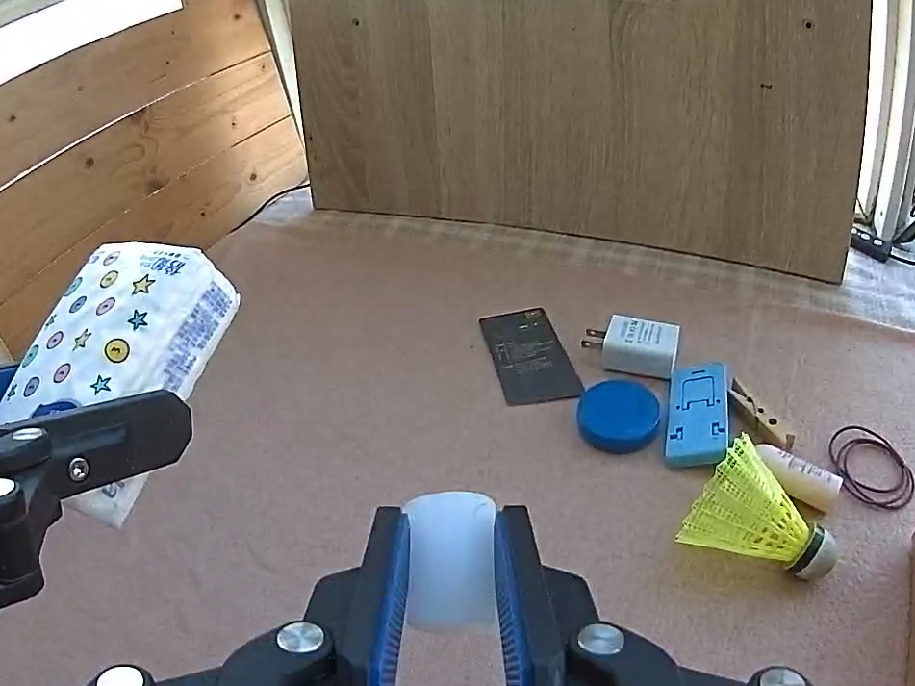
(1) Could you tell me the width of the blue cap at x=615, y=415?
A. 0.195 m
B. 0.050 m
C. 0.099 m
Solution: B
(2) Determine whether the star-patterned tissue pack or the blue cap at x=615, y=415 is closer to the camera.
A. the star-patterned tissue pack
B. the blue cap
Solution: A
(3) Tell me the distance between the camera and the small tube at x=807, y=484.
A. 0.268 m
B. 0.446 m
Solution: A
